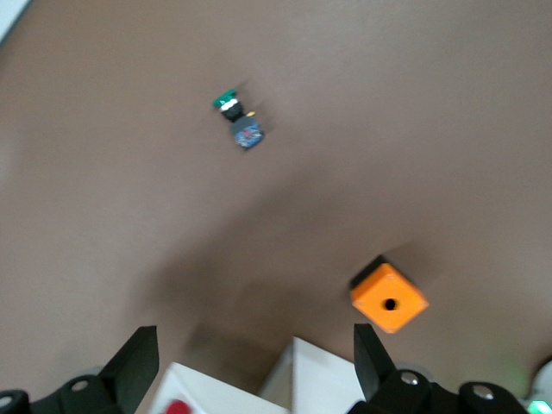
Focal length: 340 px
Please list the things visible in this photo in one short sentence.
The photo shows two black gripper fingers, an orange block with a dark hole, a small component with a green top, and a white object with a red part, all above or on a brown surface.
Would you say the spot at pixel <411, 71> or the spot at pixel <261, 184> is farther from the camera?
spot at pixel <261, 184>
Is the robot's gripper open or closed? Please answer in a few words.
The gripper is open.
Is the camera more than 99 cm away from the spot at pixel <533, 190>? Return a boolean.
False
Give the 3D distance separating the green-capped button at <237, 121> and the spot at pixel <207, 46>. (in centimeters)
10.9
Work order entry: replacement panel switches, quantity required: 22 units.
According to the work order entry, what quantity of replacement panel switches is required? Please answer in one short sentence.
The work order requires 22 units of replacement panel switches.
Let me know the depth of the green-capped button at <237, 121>. (in centimeters)
44.8
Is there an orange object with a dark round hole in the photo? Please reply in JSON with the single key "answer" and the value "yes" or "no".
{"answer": "yes"}
